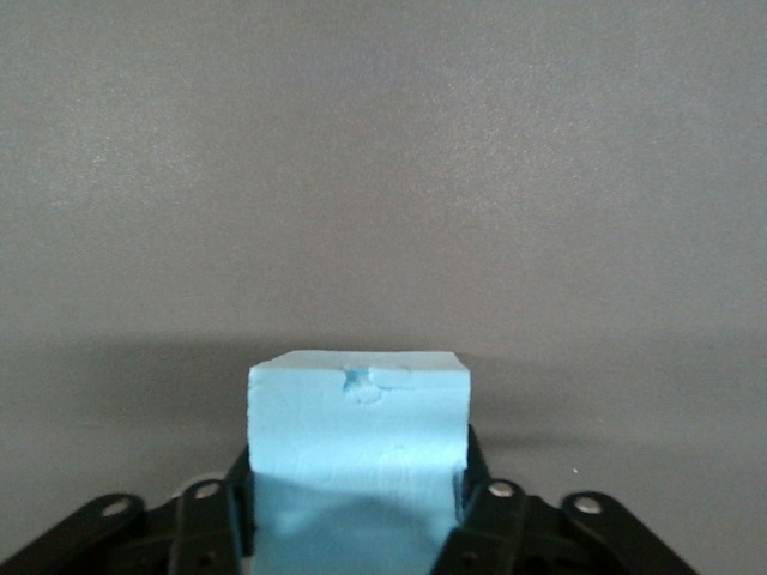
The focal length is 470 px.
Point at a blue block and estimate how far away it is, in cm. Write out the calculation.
Pixel: (357, 431)
Opposite edges: (251, 462), (465, 462)
Size in pixels = 465 − 251 = 214 px
Actual size ≈ 5.9 cm
Depth = focal length × actual size / size in pixels = 470 × 5.9 / 214 = 13.0 cm
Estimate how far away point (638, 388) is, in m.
0.188
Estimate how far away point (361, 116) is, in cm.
17.9
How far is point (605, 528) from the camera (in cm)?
9.8
